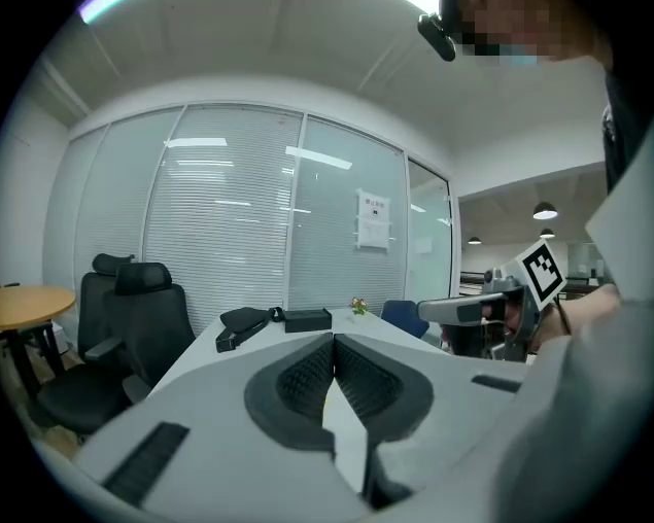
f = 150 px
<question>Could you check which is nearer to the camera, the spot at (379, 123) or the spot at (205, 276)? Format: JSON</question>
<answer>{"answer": "spot at (205, 276)"}</answer>
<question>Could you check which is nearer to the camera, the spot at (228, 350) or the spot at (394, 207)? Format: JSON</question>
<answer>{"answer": "spot at (228, 350)"}</answer>
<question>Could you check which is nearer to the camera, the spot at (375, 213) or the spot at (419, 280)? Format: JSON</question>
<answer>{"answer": "spot at (375, 213)"}</answer>
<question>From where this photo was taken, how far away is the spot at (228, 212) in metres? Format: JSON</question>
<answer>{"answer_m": 0.87}</answer>
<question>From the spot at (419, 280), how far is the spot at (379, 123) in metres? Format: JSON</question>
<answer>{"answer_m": 1.71}</answer>
